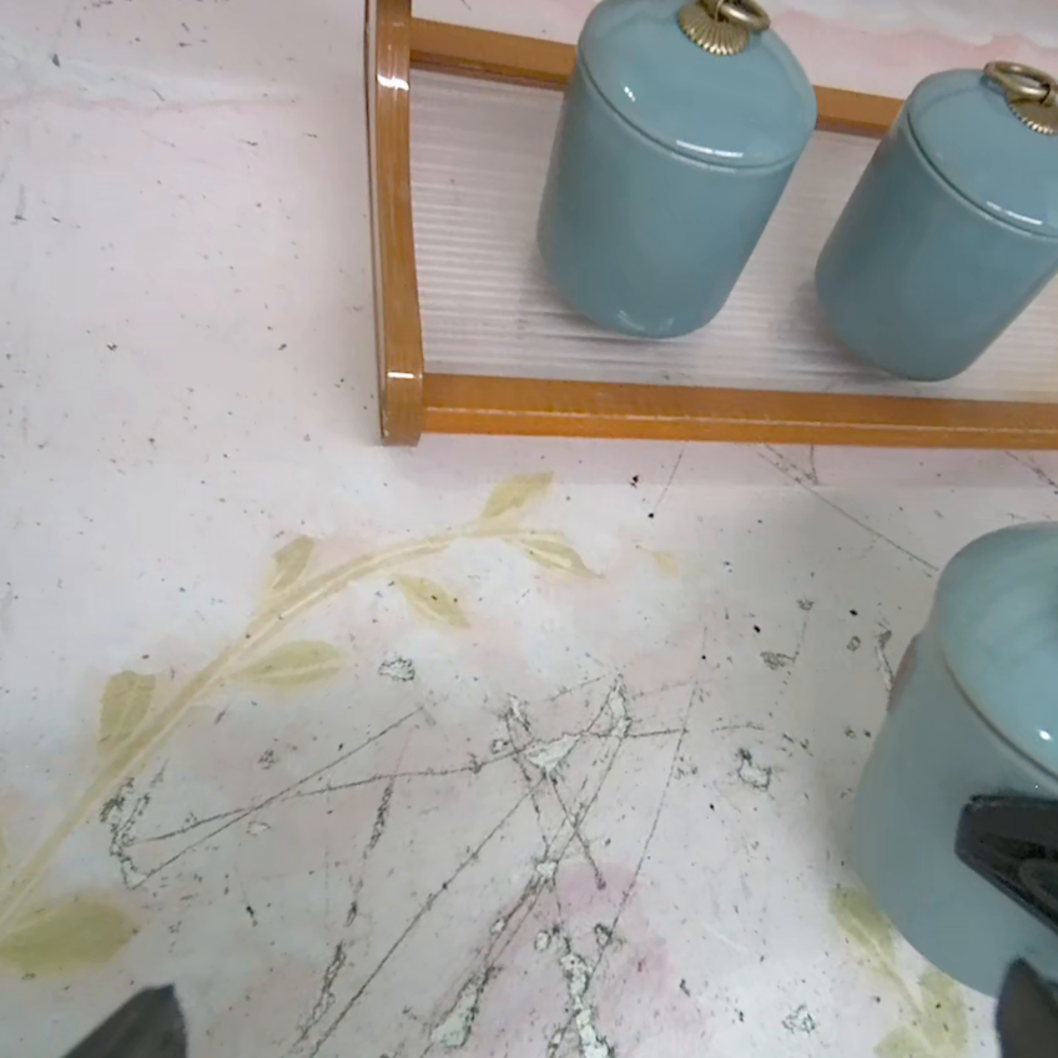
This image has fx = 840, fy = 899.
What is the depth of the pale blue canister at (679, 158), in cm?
25.1
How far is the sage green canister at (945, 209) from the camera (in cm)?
27.7
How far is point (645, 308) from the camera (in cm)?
28.4
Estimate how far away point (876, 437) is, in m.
0.305
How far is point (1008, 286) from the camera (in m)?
0.284
